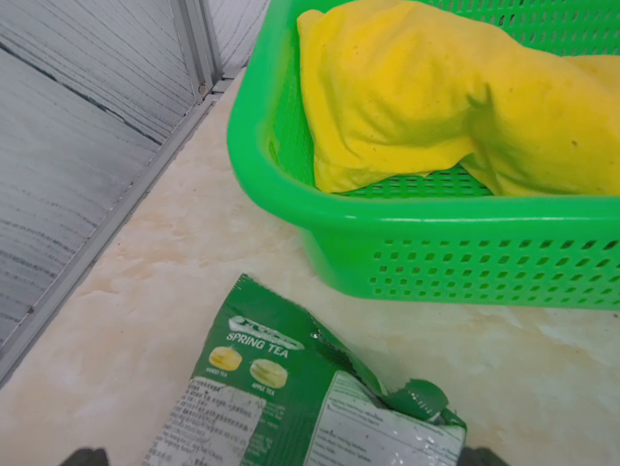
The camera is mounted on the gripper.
### Tell me how much farther the gripper must advance to line up with the green tea packet at (261, 414). Tell me briefly.
44 millimeters from the fingertips.

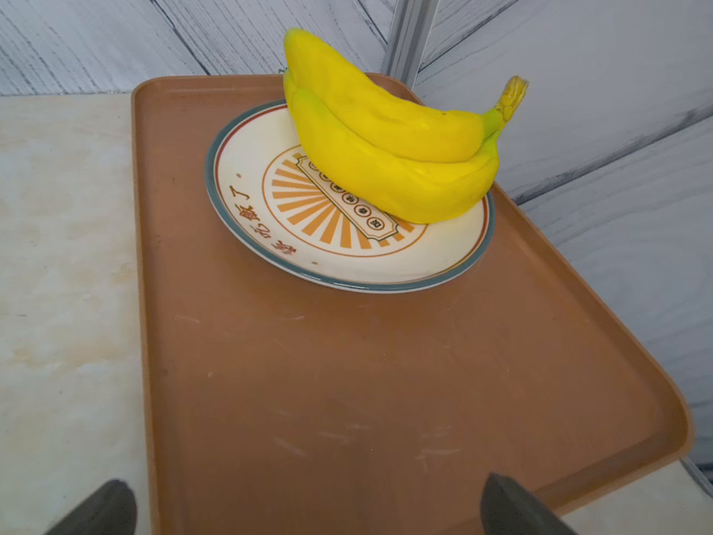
### Tell me how much farther the gripper must advance to line up with the brown tray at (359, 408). Tell me briefly.
66 millimeters from the fingertips.

